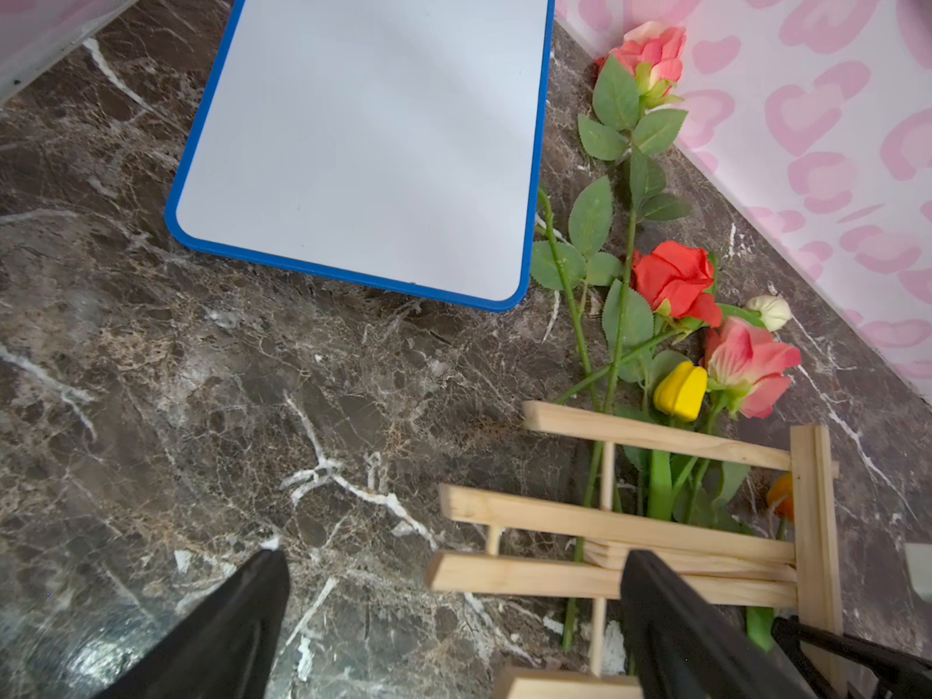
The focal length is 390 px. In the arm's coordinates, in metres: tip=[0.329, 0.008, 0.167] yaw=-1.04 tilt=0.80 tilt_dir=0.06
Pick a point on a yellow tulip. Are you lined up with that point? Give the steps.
Yellow tulip: at (678, 396)
Spot straight below the gripper: (345, 497)
Error right in the image ≈ 0.242 m
Error up in the image ≈ 0.061 m
Image right, in the arm's axes = (cos(yaw), sin(yaw)) = (cos(-1.04), sin(-1.04)) = (0.506, -0.862)
Image up, in the arm's axes = (-sin(yaw), cos(yaw)) = (0.862, 0.506)
Move = error right · image right + error up · image up = 0.242 · (0.506, -0.862) + 0.061 · (0.862, 0.506) = (0.175, -0.178) m
Target = tip + move = (0.329, 0.008) + (0.175, -0.178) = (0.504, -0.170) m
Length of the move = √(0.175² + (-0.178)²) = 0.250 m
Lined up (within 0.02 m)? 0.250 ≥ 0.02, so no
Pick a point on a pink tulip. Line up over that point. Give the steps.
Pink tulip: at (748, 360)
Spot straight below the gripper: (345, 497)
Error right in the image ≈ 0.315 m
Error up in the image ≈ 0.091 m
Image right, in the arm's axes = (cos(yaw), sin(yaw)) = (cos(-1.04), sin(-1.04)) = (0.506, -0.862)
Image up, in the arm's axes = (-sin(yaw), cos(yaw)) = (0.862, 0.506)
Move = error right · image right + error up · image up = 0.315 · (0.506, -0.862) + 0.091 · (0.862, 0.506) = (0.238, -0.225) m
Target = tip + move = (0.329, 0.008) + (0.238, -0.225) = (0.567, -0.217) m
Length of the move = √(0.238² + (-0.225)²) = 0.328 m
Already lined up (within 0.02 m)? 0.328 ≥ 0.02, so no
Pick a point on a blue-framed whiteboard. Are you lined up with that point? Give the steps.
Blue-framed whiteboard: at (359, 168)
Spot straight below the gripper: (345, 497)
Error right in the image ≈ -0.007 m, ignoring height (the point only appears right of the landing spot because of the viewpoint)
Error up in the image ≈ 0.183 m
Image right, in the arm's axes = (cos(yaw), sin(yaw)) = (cos(-1.04), sin(-1.04)) = (0.506, -0.862)
Image up, in the arm's axes = (-sin(yaw), cos(yaw)) = (0.862, 0.506)
Move = error right · image right + error up · image up = -0.007 · (0.506, -0.862) + 0.183 · (0.862, 0.506) = (0.154, 0.099) m
Target = tip + move = (0.329, 0.008) + (0.154, 0.099) = (0.483, 0.107) m
Length of the move = √(0.154² + 0.099²) = 0.183 m
Lined up (within 0.02 m)? 0.183 ≥ 0.02, so no
